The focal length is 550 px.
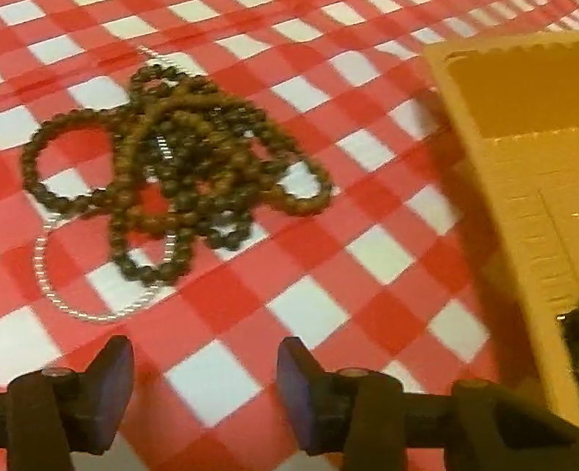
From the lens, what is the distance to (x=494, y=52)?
31.8 cm

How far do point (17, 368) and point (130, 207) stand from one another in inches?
3.29

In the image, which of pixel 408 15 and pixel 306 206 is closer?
pixel 306 206

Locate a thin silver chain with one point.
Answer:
[76, 289]

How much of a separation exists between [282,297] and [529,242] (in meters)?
0.160

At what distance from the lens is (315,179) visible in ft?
0.950

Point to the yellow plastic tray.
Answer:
(504, 160)

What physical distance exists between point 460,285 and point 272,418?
0.125 metres

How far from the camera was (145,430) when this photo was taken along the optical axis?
0.184 m

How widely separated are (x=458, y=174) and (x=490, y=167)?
0.233 ft

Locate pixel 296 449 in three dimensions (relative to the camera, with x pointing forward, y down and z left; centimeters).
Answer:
(19.7, 8.0, -0.4)

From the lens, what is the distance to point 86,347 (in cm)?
19.6

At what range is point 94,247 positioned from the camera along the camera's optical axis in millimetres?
224

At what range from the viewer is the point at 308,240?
0.860ft

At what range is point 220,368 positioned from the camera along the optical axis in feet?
0.683

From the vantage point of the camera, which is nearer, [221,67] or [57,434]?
[57,434]

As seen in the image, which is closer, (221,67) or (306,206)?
(306,206)

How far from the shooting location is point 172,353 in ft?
0.677

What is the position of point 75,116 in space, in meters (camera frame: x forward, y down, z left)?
(0.258, -0.060, 0.107)
